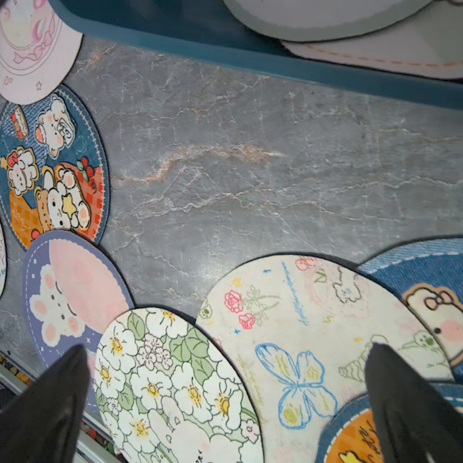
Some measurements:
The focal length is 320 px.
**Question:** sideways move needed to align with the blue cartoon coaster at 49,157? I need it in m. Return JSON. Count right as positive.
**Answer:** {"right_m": -0.175}

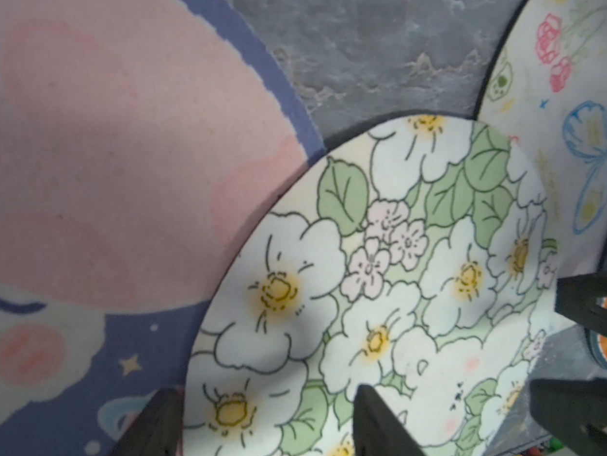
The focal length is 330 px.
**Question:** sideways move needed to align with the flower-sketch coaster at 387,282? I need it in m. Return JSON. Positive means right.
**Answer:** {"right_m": 0.047}

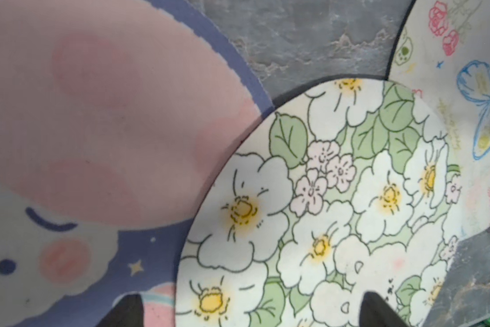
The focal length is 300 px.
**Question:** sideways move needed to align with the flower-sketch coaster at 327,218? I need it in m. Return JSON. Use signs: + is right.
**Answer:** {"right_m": 0.043}

